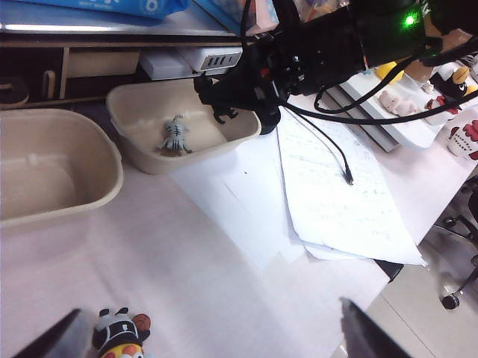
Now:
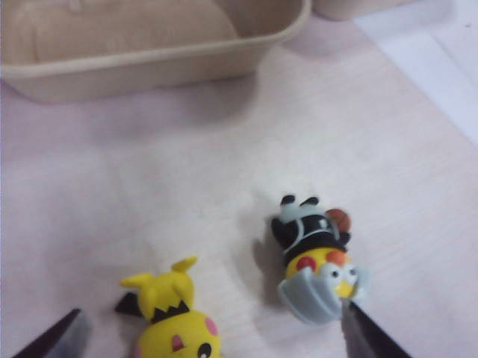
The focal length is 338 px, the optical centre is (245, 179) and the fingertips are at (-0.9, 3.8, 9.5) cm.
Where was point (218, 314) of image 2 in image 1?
out of view
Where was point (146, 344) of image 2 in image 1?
out of view
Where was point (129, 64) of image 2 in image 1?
out of view
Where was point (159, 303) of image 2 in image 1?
out of view
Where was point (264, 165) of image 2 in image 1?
[90, 287]
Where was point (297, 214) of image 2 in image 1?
[110, 322]
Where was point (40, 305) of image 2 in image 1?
out of view
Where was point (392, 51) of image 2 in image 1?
[194, 193]
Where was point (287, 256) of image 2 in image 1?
[100, 354]
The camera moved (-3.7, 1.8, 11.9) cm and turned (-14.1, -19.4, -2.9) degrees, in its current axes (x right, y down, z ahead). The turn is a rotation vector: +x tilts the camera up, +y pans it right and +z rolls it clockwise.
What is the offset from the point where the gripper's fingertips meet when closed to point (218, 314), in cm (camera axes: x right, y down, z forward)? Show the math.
Same point in image 1: out of view, so can't triangulate
Depth by eye ≈ 16.1 cm
Right of the camera = (x - centre x) × depth / focal length = (218 - 245) × 16.1 / 338 = -1.3 cm
Down from the camera = (y - centre y) × depth / focal length = (314 - 179) × 16.1 / 338 = 6.4 cm
From the fingertips = (right, down, depth) - fingertips = (-1.3, 6.4, 16.1) - (-0.9, 3.8, 9.5) = (-0.4, 2.6, 6.6) cm
Would closing now pinch that exact spot? no
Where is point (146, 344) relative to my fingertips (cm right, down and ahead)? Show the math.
Same point in image 1: out of view, so can't triangulate
Depth by eye ≈ 13.0 cm
Right of the camera = (x - centre x) × depth / focal length = (146 - 245) × 13.0 / 338 = -3.8 cm
Down from the camera = (y - centre y) × depth / focal length = (344 - 179) × 13.0 / 338 = 6.3 cm
From the fingertips = (right, down, depth) - fingertips = (-3.8, 6.3, 13.0) - (-0.9, 3.8, 9.5) = (-2.9, 2.5, 3.5) cm
Would closing now pinch that exact spot? no
